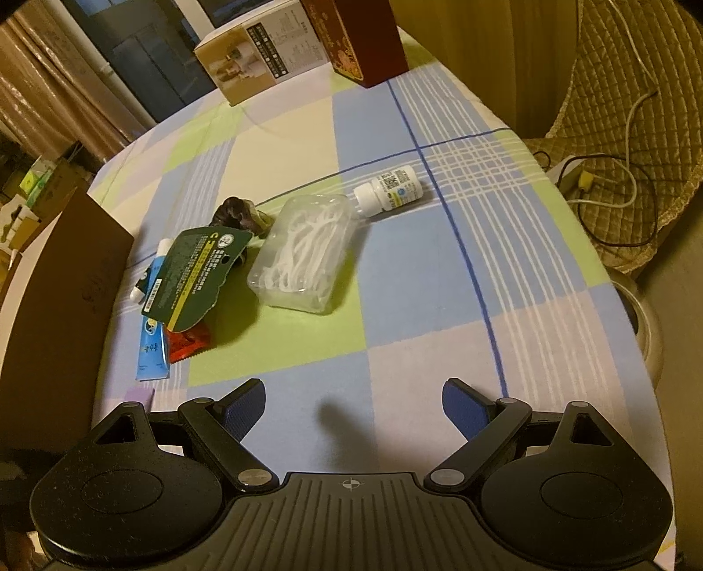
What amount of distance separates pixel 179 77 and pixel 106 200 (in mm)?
1605

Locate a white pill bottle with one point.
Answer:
(389, 189)

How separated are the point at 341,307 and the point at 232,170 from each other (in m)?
0.23

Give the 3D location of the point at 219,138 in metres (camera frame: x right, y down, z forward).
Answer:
(-0.179, -0.222, 0.385)

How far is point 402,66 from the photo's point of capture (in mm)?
312

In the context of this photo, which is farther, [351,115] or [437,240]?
[351,115]

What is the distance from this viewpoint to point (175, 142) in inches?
17.38

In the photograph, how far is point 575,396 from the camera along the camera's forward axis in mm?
140

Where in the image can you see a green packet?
(197, 269)

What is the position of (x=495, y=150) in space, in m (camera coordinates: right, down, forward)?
(0.127, -0.123, 0.229)

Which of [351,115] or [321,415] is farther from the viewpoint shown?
[351,115]

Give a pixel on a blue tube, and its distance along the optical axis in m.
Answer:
(151,347), 0.242 m

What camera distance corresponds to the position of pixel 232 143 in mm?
362

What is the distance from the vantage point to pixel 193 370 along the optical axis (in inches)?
8.87

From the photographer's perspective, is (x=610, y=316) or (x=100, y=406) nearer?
(x=610, y=316)

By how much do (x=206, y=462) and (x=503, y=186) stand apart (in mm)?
247

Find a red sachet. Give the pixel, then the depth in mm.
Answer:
(189, 343), 227 mm

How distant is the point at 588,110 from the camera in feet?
1.47

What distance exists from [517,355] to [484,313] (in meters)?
0.03

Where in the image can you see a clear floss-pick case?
(303,254)

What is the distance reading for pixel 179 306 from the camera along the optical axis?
8.65 inches

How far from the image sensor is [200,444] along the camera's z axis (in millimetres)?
64
